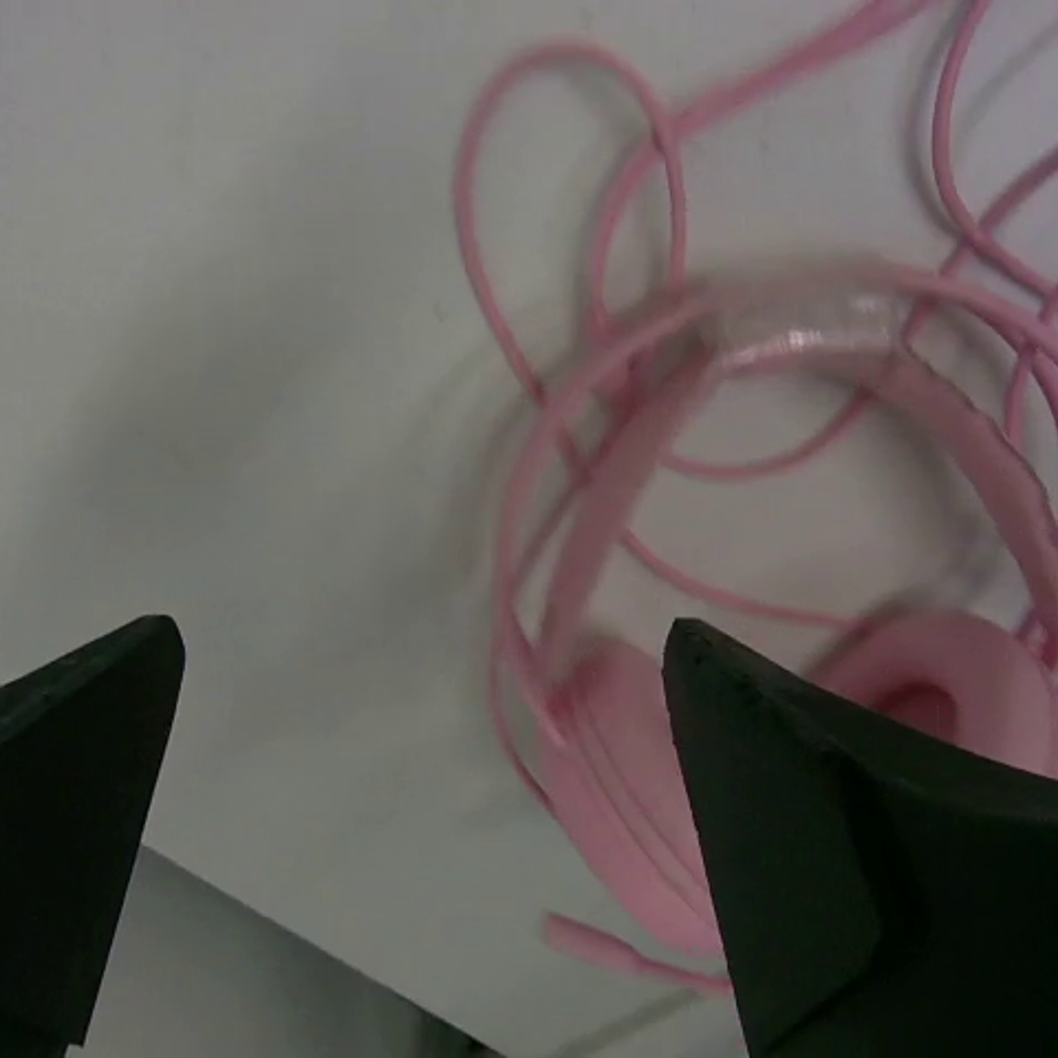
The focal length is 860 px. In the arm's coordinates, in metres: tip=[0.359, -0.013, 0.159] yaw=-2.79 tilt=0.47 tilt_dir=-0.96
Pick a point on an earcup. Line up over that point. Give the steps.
Earcup: pixel (946, 671)
Spot straight below the gripper: (487, 389)
Offset right in the image ≈ 0.153 m
Offset up in the image ≈ -0.082 m
Image right, in the arm's axes = (cos(yaw), sin(yaw)) = (cos(-2.79), sin(-2.79)) = (-0.939, -0.344)
Image up, in the arm's axes = (-sin(yaw), cos(yaw)) = (0.344, -0.939)
Move = offset right * image right + offset up * image up = 0.153 * (-0.939, -0.344) + (-0.082) * (0.344, -0.939) = (-0.172, 0.024) m
Goal = tip + move = (0.359, -0.013) + (-0.172, 0.024) = (0.187, 0.011) m
Length of the move = sqrt((-0.172)^2 + 0.024^2) = 0.174 m
Already lined up (within 0.02 m)? 0.174 >= 0.02, so no
